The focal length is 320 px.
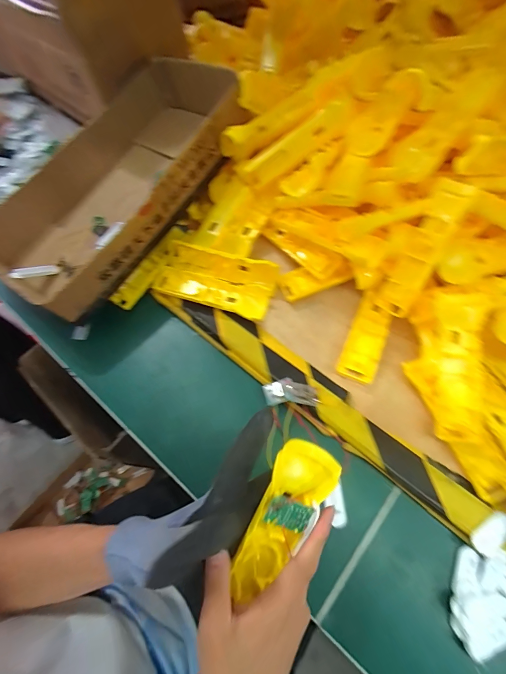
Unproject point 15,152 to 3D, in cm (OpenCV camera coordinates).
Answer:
(-47.7, -37.1, 64.3)

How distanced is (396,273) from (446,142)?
165 millimetres

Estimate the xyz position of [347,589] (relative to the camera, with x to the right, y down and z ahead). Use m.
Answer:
(0.097, 0.260, 0.330)

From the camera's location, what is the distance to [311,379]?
1.343ft

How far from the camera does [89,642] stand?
0.30 metres

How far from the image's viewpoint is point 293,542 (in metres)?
0.27

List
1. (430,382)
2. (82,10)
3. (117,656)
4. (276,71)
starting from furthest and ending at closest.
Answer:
1. (276,71)
2. (82,10)
3. (430,382)
4. (117,656)

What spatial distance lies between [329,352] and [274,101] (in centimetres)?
37.5

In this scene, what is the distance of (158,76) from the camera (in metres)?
0.53

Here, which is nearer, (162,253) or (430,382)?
(430,382)

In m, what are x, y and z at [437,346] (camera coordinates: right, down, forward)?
(0.216, 0.011, 0.375)

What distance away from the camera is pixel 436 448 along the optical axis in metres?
0.36

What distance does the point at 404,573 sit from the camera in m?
0.33

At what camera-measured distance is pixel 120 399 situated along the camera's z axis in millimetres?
428

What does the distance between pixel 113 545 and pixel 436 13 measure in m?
0.93

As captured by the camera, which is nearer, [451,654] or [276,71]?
[451,654]

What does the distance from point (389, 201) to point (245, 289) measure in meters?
0.21

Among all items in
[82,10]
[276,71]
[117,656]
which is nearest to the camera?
[117,656]

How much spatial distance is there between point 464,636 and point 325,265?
16.33 inches

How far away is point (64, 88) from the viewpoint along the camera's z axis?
595 millimetres

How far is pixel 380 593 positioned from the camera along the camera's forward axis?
32.8 cm

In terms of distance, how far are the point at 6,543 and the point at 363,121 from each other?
24.87 inches

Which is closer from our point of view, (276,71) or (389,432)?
(389,432)
